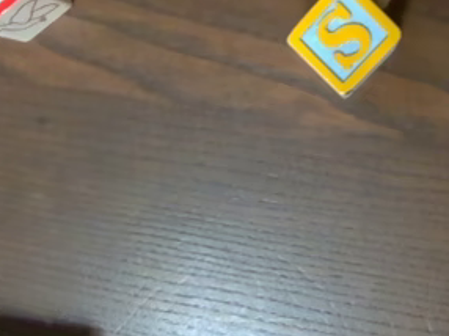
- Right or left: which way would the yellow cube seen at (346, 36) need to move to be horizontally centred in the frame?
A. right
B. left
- B.
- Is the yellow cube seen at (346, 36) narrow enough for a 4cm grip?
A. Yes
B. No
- A.
